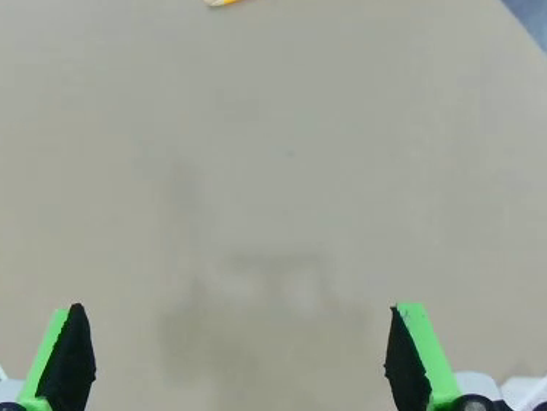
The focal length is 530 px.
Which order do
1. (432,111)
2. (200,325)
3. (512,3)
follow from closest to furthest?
1. (200,325)
2. (432,111)
3. (512,3)

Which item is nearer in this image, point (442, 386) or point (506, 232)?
point (442, 386)

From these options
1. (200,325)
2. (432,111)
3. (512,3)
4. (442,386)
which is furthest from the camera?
(512,3)

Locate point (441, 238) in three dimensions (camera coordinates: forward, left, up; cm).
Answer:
(44.3, -14.6, -2.9)

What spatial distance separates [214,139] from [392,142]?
0.510 ft

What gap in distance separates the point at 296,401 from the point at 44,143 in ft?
1.033

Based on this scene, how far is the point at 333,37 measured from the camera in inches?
18.51

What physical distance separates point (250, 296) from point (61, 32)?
306 mm

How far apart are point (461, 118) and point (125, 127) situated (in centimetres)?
30.5

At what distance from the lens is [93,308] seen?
1.392 ft

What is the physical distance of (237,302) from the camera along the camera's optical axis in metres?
0.429

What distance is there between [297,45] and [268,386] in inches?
11.79

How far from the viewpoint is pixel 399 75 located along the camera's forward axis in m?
0.466

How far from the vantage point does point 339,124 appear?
1.498 feet

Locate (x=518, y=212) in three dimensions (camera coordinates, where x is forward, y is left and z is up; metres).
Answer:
(0.449, -0.225, -0.008)

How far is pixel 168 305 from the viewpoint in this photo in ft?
1.400

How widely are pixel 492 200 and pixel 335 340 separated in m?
0.187

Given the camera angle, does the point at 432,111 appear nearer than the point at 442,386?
No

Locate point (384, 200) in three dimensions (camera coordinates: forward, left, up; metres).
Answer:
(0.447, -0.095, 0.004)

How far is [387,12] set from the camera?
1.564 ft

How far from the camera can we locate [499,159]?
456mm

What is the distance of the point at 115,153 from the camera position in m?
0.446

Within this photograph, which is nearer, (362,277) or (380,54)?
(362,277)
